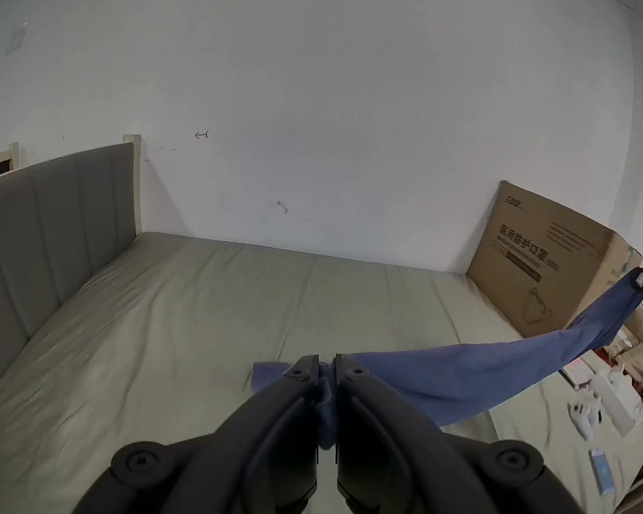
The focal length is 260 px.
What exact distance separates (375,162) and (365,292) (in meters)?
0.480

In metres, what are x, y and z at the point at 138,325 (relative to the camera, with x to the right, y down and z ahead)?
(-0.421, 0.160, 0.487)

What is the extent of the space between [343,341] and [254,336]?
0.694 feet

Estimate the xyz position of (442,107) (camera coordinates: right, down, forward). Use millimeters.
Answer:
(464, -575, 816)

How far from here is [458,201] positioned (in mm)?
1006

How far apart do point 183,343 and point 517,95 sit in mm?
1505

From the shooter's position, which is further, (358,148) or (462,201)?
(462,201)

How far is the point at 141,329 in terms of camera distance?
18.92 inches

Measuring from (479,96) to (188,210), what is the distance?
1263 mm

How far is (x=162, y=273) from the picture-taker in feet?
2.254

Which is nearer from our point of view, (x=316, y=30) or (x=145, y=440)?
(x=145, y=440)

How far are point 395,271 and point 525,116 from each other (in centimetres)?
96.8

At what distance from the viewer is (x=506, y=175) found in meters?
0.962

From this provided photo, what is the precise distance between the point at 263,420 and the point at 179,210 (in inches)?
40.44

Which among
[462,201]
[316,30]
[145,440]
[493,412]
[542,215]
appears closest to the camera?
[145,440]

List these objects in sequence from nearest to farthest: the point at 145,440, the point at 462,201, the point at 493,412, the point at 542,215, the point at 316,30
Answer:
1. the point at 145,440
2. the point at 493,412
3. the point at 316,30
4. the point at 542,215
5. the point at 462,201

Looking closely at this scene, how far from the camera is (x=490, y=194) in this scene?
3.286ft

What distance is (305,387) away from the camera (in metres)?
0.084

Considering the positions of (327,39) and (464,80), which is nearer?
(327,39)

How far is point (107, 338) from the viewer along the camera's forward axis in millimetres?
421

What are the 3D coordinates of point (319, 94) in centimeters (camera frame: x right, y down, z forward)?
(-1.1, -56.0, 77.4)

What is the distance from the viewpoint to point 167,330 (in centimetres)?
50.5

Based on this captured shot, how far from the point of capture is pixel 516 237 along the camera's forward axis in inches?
34.49
